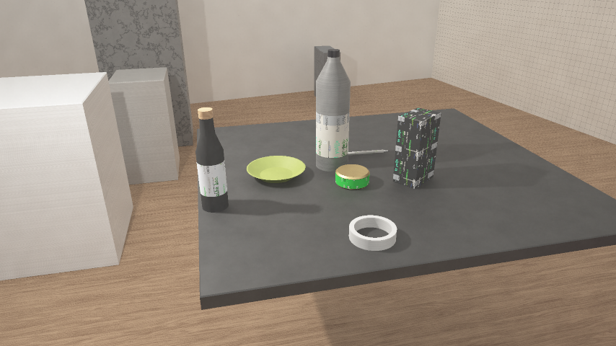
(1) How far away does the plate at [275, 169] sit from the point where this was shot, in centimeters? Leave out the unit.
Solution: 121.1
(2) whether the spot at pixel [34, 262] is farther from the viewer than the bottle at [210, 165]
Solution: Yes.
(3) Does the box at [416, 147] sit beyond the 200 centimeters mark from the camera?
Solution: No.
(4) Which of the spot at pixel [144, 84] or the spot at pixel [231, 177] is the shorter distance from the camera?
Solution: spot at pixel [231, 177]
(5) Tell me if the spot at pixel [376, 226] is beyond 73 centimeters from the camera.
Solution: Yes.
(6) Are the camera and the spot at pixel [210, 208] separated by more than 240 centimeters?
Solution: No.
